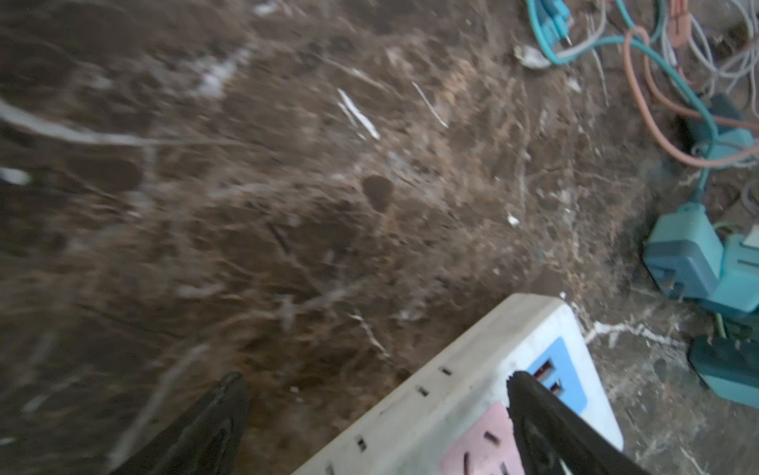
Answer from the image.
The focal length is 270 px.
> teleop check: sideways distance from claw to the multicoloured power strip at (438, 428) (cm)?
Right: 2.3 cm.
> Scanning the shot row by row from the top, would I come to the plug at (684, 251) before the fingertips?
Yes.
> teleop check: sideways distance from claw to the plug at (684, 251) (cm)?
Right: 20.8 cm.
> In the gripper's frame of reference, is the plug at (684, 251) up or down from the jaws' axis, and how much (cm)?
Up: 0.1 cm.
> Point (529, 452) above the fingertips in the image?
No.
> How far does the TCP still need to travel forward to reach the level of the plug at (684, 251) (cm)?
9.0 cm.
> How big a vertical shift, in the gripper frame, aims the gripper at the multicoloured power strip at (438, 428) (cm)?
Down: 1.0 cm.
